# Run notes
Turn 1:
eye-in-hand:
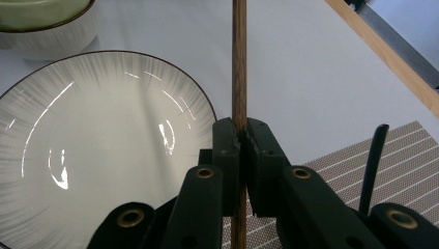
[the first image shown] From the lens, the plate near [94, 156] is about 20 centimetres away.
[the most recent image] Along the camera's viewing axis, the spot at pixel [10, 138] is 18 centimetres out.
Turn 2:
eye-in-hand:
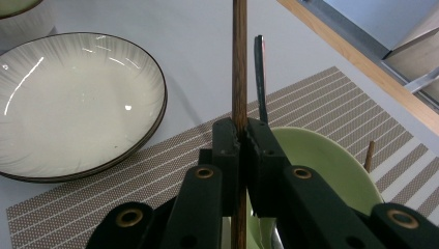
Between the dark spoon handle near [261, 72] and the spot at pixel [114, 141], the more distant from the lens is the spot at pixel [114, 141].
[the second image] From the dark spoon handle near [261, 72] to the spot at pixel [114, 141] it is 16 centimetres.
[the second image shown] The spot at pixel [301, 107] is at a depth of 31 centimetres.
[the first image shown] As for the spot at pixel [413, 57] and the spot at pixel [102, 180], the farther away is the spot at pixel [413, 57].
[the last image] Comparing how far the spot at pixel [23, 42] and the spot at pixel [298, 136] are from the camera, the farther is the spot at pixel [23, 42].
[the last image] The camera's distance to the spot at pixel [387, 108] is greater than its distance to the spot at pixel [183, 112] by 6 centimetres.
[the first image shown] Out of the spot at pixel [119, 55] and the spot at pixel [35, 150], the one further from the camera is the spot at pixel [119, 55].
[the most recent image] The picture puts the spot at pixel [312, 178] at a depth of 7 centimetres.
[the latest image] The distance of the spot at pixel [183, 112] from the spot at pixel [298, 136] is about 14 centimetres.
